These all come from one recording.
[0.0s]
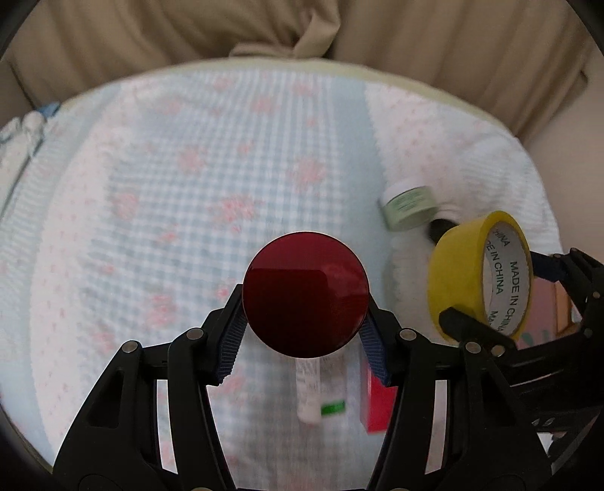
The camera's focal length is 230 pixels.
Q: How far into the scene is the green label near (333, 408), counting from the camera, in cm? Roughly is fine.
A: roughly 21 centimeters
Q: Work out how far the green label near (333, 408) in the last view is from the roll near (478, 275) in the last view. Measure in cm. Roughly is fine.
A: roughly 22 centimeters
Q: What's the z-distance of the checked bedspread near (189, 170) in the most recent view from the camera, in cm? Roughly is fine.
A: roughly 32 centimeters
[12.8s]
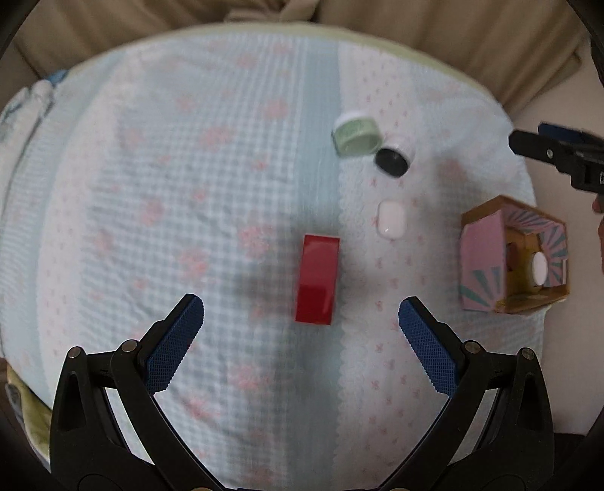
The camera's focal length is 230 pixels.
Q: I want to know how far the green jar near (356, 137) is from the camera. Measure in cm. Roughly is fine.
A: roughly 31 centimeters
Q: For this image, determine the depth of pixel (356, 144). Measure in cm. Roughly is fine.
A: roughly 32 centimeters
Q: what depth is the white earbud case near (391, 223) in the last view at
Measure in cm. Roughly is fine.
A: roughly 34 centimeters
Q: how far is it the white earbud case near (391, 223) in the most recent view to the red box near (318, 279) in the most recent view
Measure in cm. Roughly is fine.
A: roughly 16 centimeters
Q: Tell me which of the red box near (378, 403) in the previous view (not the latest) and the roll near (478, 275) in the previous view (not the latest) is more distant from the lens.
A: the red box
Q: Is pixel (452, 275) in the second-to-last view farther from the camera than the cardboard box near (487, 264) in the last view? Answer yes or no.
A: no
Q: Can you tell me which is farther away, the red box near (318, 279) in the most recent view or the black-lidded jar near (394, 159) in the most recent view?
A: the black-lidded jar
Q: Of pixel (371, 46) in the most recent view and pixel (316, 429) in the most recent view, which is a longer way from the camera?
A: pixel (371, 46) in the most recent view
